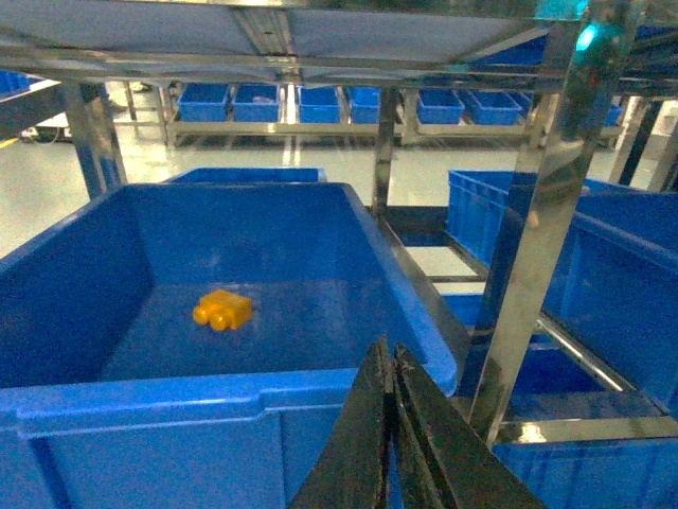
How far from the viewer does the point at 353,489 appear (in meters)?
0.061

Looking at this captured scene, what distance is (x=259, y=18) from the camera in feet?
0.959

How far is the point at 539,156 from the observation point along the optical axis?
0.978ft

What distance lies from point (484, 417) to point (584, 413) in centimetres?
13.4

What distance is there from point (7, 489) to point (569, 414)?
0.494 metres

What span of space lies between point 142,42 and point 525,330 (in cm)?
44.2

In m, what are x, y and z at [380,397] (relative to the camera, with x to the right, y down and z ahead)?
(0.006, 0.024, 0.075)

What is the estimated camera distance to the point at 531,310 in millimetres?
361

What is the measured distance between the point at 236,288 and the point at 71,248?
0.264 m

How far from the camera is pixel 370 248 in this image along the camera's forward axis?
436mm

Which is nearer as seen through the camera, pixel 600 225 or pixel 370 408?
pixel 370 408

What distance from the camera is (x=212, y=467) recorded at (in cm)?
24.1

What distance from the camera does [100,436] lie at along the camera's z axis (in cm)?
22.1

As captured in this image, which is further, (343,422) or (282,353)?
(282,353)

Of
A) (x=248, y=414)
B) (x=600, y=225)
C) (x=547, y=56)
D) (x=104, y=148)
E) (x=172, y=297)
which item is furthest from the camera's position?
(x=104, y=148)

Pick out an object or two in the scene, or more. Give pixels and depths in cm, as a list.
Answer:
- orange-yellow block (224, 310): 57.6 cm
- steel rack post (535, 244): 32.9 cm

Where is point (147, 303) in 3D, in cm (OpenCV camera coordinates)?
(-30.5, 6.0, 64.0)

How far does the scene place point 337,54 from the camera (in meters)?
0.447
